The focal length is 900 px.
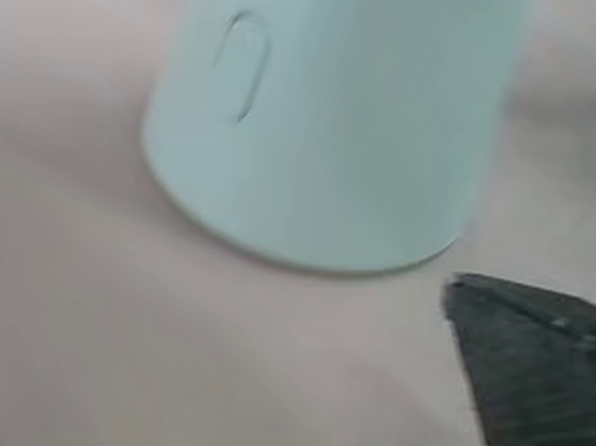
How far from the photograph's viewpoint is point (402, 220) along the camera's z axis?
191mm

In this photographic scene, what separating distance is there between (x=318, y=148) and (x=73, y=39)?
3.59 inches

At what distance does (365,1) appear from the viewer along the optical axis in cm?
16.2

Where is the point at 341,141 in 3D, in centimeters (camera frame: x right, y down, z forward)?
(0.8, -1.6, 17.6)

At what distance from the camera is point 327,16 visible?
164 mm

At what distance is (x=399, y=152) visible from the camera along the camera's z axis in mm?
180

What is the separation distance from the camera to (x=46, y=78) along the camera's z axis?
217mm

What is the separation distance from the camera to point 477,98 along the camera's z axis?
7.18 inches

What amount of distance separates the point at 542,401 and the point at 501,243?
0.131 metres

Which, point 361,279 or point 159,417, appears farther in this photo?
point 361,279

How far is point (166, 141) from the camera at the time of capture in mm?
194

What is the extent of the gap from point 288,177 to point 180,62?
0.035 m

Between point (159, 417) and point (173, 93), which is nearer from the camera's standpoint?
point (159, 417)

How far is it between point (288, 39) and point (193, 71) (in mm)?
25

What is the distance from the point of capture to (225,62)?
175mm

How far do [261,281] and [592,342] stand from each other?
0.359ft

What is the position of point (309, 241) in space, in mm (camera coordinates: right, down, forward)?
(2, 4, 186)

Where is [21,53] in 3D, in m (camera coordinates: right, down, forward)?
(-0.071, -0.044, 0.222)

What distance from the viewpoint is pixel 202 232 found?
19.0 cm
